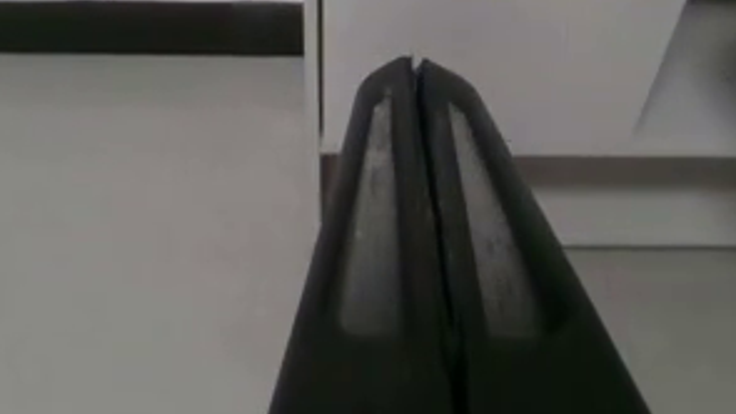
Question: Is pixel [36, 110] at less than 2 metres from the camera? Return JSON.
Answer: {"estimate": true}

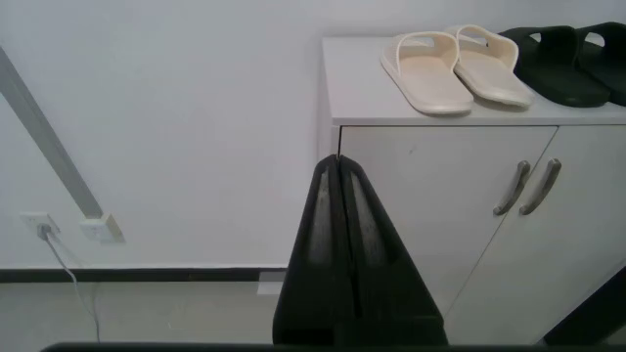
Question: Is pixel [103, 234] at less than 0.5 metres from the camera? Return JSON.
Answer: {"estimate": false}

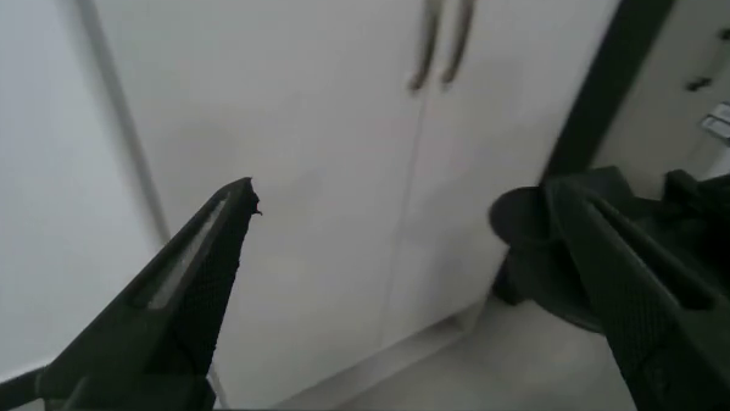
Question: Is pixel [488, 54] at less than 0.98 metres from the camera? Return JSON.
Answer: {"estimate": true}

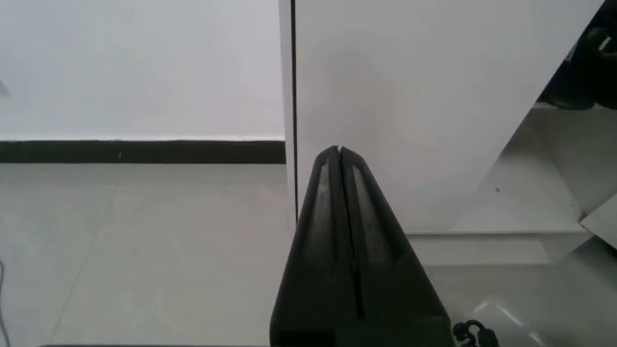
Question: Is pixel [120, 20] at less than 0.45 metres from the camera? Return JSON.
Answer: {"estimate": false}

